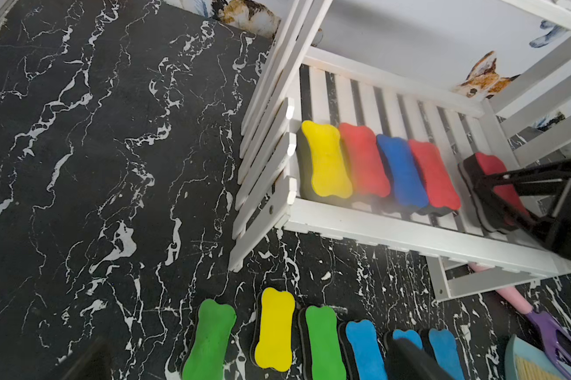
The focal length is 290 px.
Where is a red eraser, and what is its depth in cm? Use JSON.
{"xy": [371, 182], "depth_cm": 24.5}
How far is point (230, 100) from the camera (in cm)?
45.6
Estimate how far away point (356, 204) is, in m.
0.257
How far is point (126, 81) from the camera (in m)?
0.417
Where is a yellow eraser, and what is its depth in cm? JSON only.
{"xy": [272, 353], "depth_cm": 29.1}
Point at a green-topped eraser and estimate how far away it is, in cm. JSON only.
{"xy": [216, 315], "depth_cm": 29.2}
